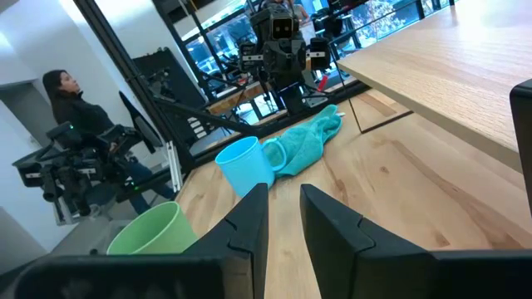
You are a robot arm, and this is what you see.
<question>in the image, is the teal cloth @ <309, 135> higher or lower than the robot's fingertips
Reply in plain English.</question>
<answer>The teal cloth @ <309, 135> is higher in the image.</answer>
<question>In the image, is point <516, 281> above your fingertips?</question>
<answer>No.</answer>
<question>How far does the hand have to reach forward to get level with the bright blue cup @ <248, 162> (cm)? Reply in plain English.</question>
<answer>Moving straight along its axis, the tool tip reaches the level of the bright blue cup @ <248, 162> after 32.4 cm.</answer>
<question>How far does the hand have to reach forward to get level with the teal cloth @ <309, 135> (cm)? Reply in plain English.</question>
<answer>Moving straight along its axis, the tool tip reaches the level of the teal cloth @ <309, 135> after 42.6 cm.</answer>
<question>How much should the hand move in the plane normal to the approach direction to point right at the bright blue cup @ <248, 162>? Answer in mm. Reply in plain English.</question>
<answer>The alignment correction needed for the bright blue cup @ <248, 162> in the tool frame is 42 mm left and 126 mm down.</answer>
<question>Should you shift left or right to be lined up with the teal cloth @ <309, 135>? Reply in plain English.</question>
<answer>To line up with the teal cloth @ <309, 135>, the gripper must shift right.</answer>
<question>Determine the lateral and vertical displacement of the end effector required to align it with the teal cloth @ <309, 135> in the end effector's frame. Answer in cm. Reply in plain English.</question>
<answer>Aligning the claw with the teal cloth @ <309, 135> in the end effector's frame takes 7.6 cm right and 11.1 cm down.</answer>
